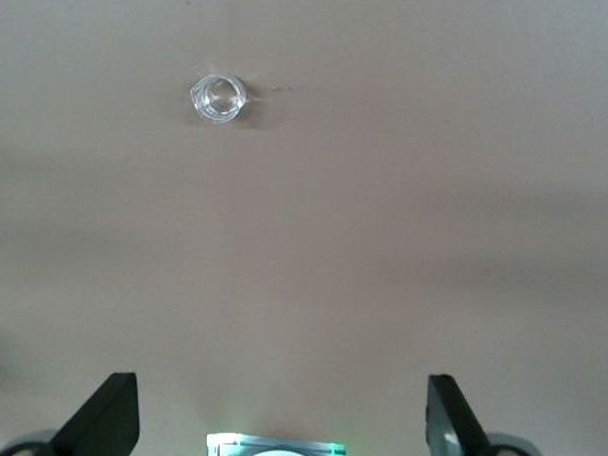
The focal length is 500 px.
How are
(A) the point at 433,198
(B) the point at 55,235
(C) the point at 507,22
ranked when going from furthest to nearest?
(B) the point at 55,235 → (A) the point at 433,198 → (C) the point at 507,22

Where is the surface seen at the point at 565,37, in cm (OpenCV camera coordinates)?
(27.9, -20.4, 50.8)

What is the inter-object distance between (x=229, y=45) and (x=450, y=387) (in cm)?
48.0

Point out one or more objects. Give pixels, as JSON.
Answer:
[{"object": "small clear glass", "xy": [217, 100]}]

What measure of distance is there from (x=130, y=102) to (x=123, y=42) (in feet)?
0.214

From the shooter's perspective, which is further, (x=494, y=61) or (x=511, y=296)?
(x=511, y=296)

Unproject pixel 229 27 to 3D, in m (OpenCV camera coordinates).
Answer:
(-0.081, -0.217, 0.528)

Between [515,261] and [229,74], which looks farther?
[515,261]

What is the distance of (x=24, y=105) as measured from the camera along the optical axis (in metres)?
0.572

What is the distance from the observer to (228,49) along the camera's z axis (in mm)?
536

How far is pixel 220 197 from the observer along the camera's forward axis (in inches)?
23.36

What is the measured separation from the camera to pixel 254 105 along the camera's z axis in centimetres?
55.4

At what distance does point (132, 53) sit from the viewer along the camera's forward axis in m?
0.544

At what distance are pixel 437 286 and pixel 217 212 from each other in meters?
0.286

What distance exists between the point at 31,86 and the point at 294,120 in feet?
0.996

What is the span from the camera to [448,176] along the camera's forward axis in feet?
1.858

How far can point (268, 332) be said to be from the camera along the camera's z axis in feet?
2.139

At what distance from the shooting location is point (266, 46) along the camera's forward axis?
53.2cm
